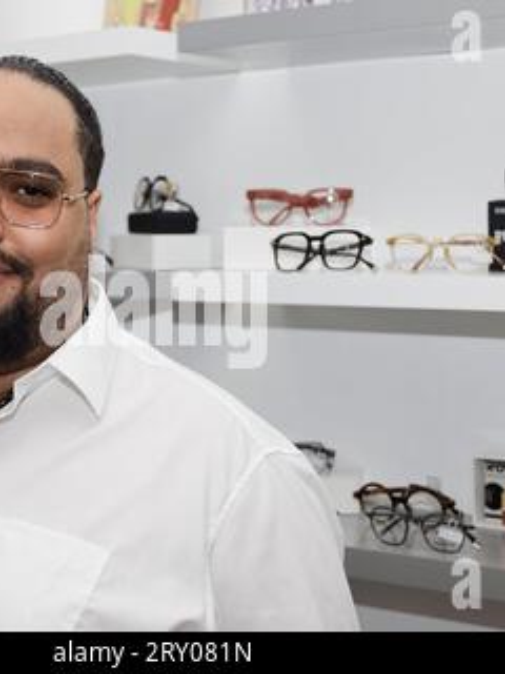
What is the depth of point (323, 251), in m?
1.62
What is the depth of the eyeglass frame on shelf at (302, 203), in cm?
171.5
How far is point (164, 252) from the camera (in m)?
1.73
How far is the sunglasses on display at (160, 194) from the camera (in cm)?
187.1
